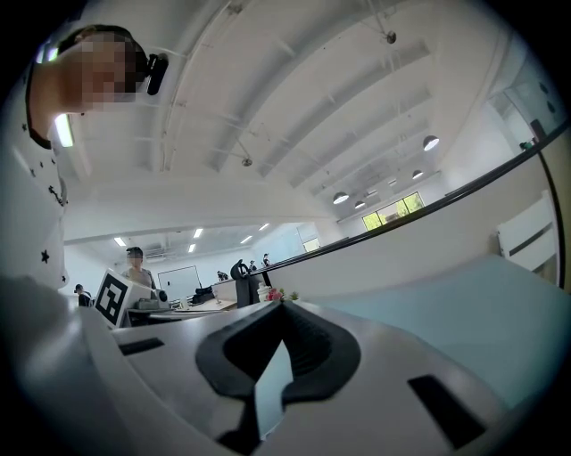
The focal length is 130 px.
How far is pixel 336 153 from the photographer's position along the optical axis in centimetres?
349.3

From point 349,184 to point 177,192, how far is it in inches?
229.20

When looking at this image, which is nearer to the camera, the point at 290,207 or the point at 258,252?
the point at 290,207

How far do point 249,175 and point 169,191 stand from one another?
1.972 m

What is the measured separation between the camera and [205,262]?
14.831 ft

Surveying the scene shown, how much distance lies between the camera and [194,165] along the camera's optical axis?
2.363m

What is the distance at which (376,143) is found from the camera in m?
3.267

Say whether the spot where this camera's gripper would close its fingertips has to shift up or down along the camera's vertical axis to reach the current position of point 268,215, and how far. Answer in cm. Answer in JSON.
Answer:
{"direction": "up", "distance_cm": 48.5}

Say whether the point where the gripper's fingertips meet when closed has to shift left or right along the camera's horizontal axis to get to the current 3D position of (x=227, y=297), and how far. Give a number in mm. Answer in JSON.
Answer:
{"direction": "left", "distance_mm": 709}

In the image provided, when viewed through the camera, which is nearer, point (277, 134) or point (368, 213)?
point (277, 134)

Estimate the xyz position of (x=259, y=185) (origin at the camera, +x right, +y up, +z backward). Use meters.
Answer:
(-0.715, 1.261, -3.546)

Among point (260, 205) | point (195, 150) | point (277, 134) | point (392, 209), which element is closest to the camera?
point (195, 150)

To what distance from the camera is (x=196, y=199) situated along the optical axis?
7.692ft

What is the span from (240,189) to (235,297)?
2541mm

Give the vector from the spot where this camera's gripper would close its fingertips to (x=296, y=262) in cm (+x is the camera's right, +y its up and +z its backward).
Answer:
(7.6, -13.5, -70.3)

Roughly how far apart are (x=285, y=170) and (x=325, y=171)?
135.6 centimetres

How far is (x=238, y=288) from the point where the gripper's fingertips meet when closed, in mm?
1119

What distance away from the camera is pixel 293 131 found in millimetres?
2666

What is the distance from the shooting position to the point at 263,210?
3.418 meters

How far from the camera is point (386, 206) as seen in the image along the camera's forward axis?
4.841 m

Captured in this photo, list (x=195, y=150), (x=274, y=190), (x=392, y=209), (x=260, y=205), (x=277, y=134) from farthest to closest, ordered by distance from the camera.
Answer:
(x=392, y=209), (x=274, y=190), (x=260, y=205), (x=277, y=134), (x=195, y=150)

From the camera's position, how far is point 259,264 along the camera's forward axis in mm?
5093

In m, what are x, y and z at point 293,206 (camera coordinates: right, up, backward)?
(0.279, 0.819, -4.271)

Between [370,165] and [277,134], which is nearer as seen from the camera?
[277,134]

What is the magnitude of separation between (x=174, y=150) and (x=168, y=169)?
1.644 ft

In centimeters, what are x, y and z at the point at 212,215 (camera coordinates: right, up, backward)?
(-145.2, 31.5, -250.3)

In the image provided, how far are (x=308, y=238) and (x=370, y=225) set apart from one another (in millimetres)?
2928
